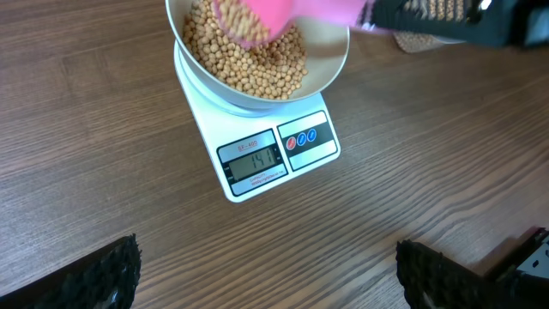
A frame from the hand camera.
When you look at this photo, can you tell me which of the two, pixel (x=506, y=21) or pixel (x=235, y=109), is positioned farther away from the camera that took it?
Pixel (x=235, y=109).

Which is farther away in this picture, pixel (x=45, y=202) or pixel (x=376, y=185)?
Pixel (x=376, y=185).

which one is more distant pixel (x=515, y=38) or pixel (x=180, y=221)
Pixel (x=180, y=221).

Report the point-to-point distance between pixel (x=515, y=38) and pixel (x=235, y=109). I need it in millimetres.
218 mm.

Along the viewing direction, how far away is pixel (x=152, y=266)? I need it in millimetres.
268 mm.

